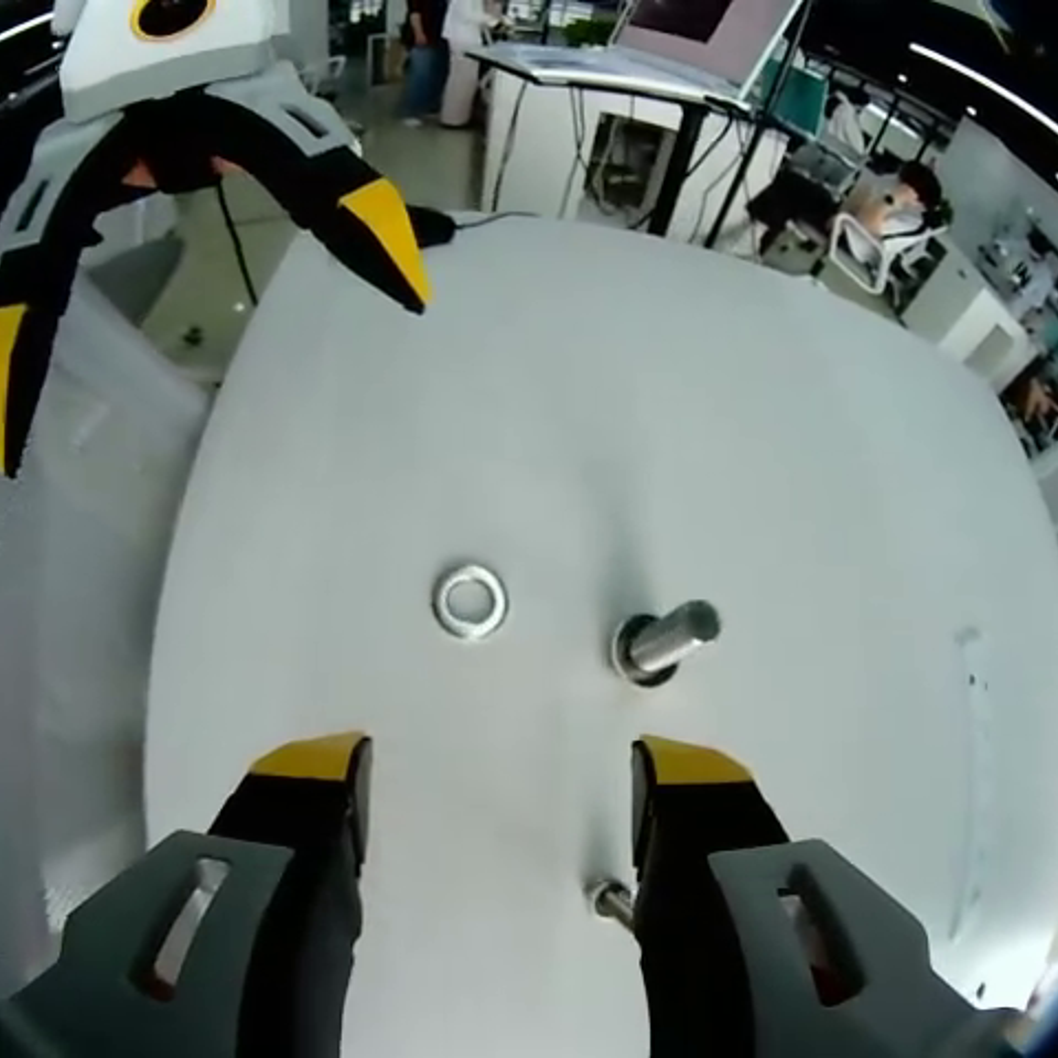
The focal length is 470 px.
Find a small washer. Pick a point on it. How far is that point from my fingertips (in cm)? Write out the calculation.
Where the fingertips would meet: pixel (497, 752), depth ≈ 12.5 cm
Small washer: pixel (459, 627), depth ≈ 21.6 cm
Forward = object depth − fingertip depth = 21.6 − 12.5 = 9.1 cm
Right of the fingertips ≈ -1.5 cm
Down from the fingertips ≈ -2.1 cm
Distance = √(forward² + right² + down²) = √(9.1² + (-1.5)² + (-2.1)²) = 9.5 cm
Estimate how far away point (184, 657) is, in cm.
19.9
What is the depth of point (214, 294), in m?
1.405
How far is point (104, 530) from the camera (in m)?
0.204
